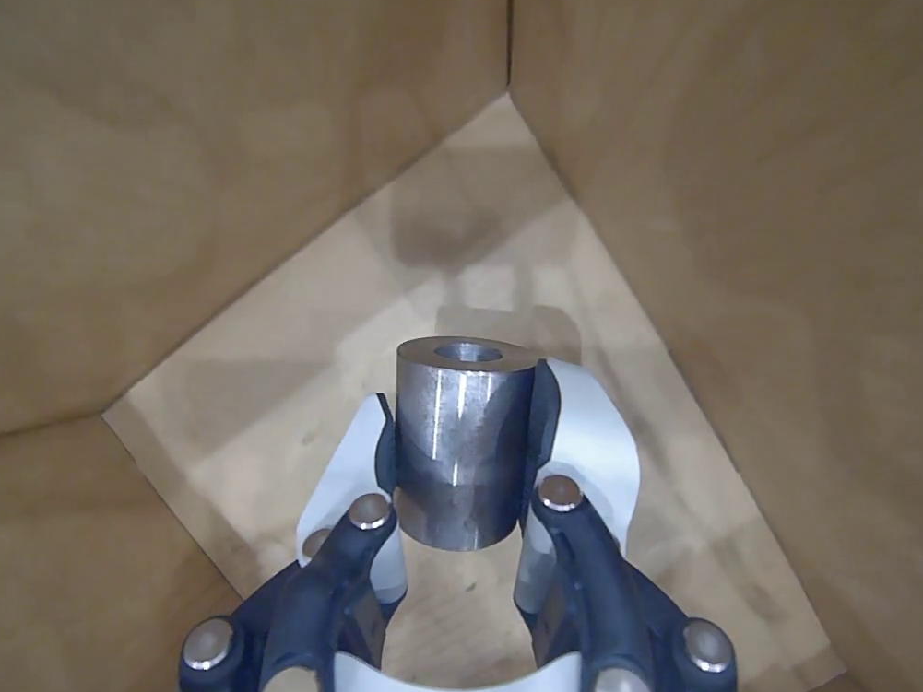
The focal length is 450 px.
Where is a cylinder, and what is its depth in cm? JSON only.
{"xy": [465, 395], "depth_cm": 10.6}
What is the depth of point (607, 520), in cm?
8.8
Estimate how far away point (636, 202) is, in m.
0.123
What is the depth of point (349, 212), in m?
0.177
